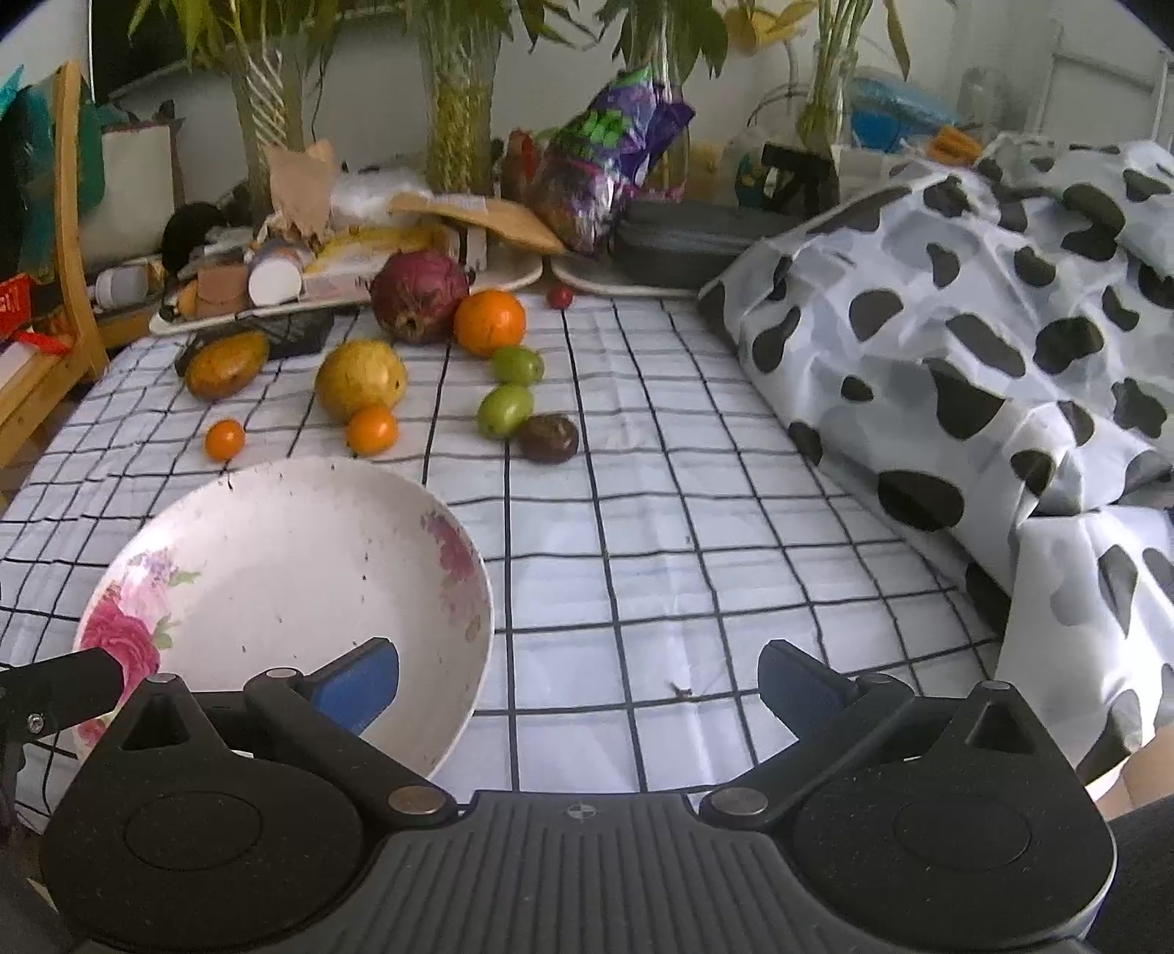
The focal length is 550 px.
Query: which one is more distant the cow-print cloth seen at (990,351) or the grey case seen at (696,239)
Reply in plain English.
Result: Looking at the cow-print cloth seen at (990,351) and the grey case seen at (696,239), the one further back is the grey case.
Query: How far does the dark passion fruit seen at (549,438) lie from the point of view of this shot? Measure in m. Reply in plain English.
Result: From the lens, the dark passion fruit seen at (549,438) is about 0.31 meters away.
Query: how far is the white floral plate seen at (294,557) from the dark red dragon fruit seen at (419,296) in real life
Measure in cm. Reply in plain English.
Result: The actual distance between the dark red dragon fruit seen at (419,296) and the white floral plate seen at (294,557) is close to 22 centimeters.
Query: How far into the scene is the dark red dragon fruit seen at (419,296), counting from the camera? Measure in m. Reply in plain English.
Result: The depth of the dark red dragon fruit seen at (419,296) is 0.37 meters.
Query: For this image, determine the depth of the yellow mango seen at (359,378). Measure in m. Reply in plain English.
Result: Seen from the camera, the yellow mango seen at (359,378) lies at a depth of 0.30 meters.
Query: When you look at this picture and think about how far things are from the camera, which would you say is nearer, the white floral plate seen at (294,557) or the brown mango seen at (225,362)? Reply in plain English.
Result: Measured from the camera, the closer of the white floral plate seen at (294,557) and the brown mango seen at (225,362) is the white floral plate.
